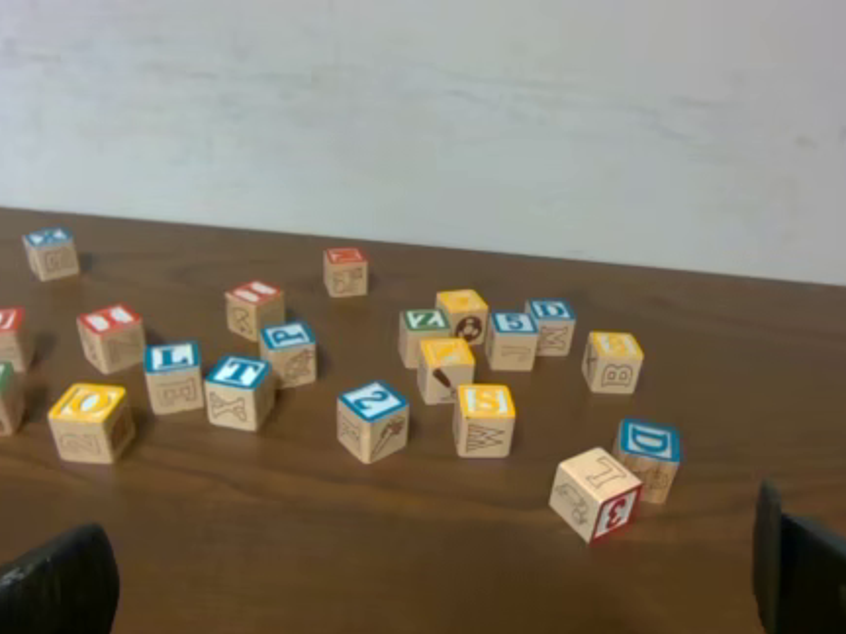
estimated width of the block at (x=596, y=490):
0.045 metres
